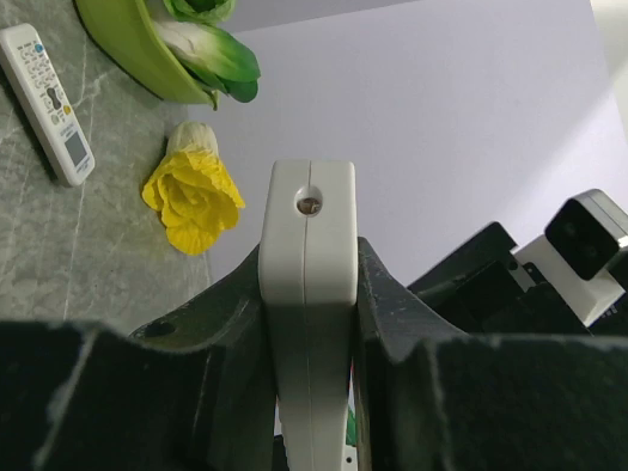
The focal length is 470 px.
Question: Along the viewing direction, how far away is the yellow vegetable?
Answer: Around 64.3 cm.

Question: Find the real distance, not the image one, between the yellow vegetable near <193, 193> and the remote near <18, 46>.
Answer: Around 31.8 cm.

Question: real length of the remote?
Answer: Around 13.0 cm.

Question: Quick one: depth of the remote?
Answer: Around 34.9 cm.

